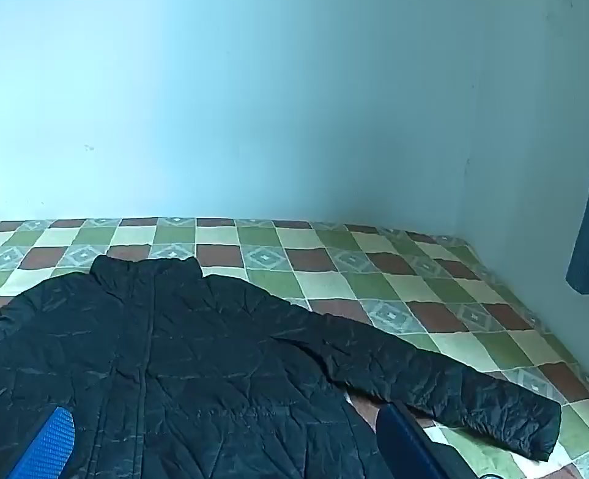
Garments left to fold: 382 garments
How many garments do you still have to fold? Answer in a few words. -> 382 garments
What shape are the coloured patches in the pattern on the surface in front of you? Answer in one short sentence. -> The patches are four-sided, like squares or diamonds.
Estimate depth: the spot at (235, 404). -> 15 in
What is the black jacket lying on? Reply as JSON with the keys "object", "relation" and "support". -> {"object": "black jacket", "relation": "on", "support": "checked patterned surface"}
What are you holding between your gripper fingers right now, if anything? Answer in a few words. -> Nothing, the gripper is open.
